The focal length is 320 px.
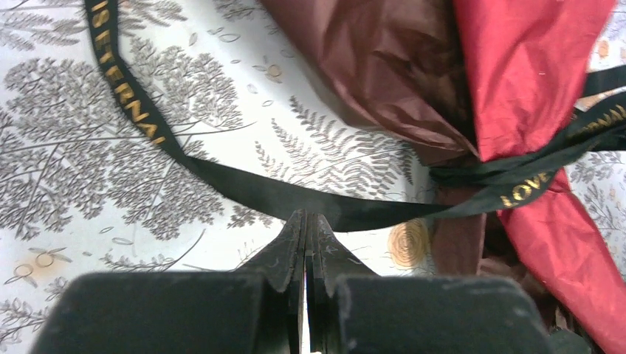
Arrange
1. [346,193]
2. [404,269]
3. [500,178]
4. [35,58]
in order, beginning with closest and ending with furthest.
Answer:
1. [35,58]
2. [500,178]
3. [346,193]
4. [404,269]

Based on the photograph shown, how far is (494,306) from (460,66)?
0.557 ft

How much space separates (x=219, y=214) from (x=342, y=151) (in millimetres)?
91

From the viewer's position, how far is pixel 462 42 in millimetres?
158

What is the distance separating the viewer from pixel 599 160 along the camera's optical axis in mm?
357

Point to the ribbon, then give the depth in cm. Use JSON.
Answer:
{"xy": [244, 188], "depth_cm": 19.1}

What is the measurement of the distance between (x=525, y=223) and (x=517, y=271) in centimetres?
4.9

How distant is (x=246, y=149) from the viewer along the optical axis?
7.54 inches

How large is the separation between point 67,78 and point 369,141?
17.8 cm

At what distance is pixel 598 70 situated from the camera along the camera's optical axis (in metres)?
0.351

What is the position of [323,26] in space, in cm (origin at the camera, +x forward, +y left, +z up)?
(15.1, -0.4, 7.4)

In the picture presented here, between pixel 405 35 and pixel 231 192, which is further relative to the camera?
pixel 231 192

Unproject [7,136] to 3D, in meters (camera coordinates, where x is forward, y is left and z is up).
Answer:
(0.146, 0.142, 0.021)

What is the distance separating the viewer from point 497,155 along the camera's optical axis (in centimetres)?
18.5

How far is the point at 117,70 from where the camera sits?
0.162 m

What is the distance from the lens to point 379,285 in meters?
0.032

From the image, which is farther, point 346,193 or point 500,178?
point 346,193

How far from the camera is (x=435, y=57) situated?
168 mm
